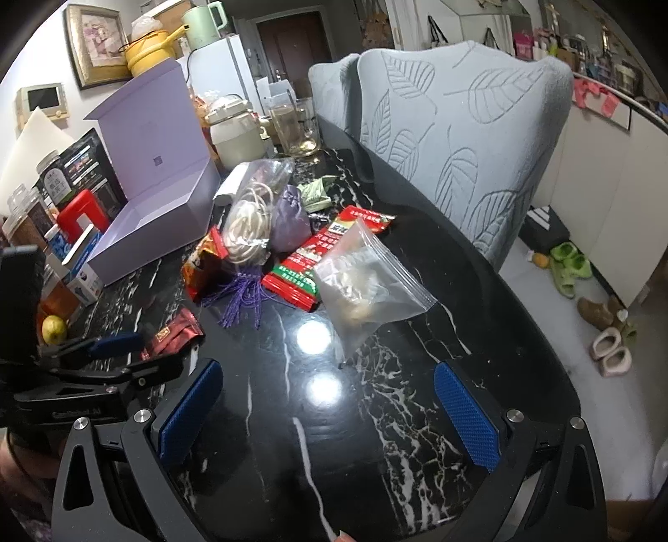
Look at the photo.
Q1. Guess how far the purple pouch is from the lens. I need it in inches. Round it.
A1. 10

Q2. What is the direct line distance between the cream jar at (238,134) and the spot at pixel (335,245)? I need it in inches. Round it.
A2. 15

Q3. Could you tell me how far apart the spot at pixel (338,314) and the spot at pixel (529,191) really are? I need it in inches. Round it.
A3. 9

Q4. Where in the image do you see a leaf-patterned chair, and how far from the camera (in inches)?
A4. (468,125), 9 inches

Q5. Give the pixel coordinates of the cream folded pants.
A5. not in this picture

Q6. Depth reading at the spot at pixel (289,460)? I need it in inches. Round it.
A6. 5

